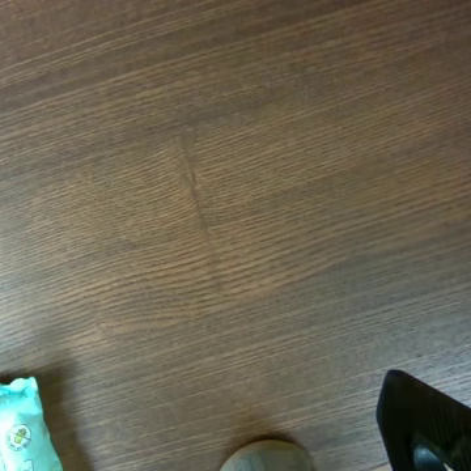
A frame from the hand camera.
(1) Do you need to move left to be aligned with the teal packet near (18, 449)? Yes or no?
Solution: Yes.
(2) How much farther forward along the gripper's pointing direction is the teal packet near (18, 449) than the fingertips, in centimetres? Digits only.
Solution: 7.8
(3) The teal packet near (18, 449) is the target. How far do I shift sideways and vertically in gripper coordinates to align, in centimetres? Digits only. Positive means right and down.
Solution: (-7.9, 11.8)
